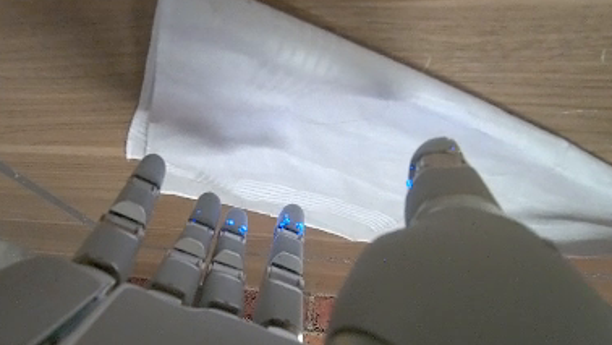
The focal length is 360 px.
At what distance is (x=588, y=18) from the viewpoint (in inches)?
6.15

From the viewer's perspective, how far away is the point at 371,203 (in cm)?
30.5

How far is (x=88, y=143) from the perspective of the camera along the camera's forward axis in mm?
239

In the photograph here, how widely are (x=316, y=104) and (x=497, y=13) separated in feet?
0.267

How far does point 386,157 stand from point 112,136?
181 mm

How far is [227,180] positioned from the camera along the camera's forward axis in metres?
0.279

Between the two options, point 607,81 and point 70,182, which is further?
point 70,182

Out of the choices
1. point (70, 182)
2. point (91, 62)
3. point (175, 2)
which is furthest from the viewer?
point (70, 182)

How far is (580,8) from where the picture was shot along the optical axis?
0.153 m

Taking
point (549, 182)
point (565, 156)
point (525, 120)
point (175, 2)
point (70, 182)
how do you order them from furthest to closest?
point (70, 182)
point (549, 182)
point (565, 156)
point (525, 120)
point (175, 2)

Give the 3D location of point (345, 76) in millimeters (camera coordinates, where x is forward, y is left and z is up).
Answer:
(180, -17, 40)

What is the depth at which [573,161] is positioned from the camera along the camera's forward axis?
0.781ft

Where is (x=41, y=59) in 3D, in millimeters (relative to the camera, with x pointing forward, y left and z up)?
(172, 134, 53)

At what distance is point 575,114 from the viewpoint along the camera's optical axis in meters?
0.205

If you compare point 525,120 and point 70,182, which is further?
point 70,182

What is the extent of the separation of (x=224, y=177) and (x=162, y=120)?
0.073m

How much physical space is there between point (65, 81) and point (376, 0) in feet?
0.524

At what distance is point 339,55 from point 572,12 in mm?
82

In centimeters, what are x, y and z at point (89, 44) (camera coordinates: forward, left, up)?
(16.5, 10.2, 5.5)

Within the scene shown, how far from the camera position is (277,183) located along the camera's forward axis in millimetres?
281

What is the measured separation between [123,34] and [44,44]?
4.3cm

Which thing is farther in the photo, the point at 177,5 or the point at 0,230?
the point at 0,230

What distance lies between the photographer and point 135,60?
174 mm
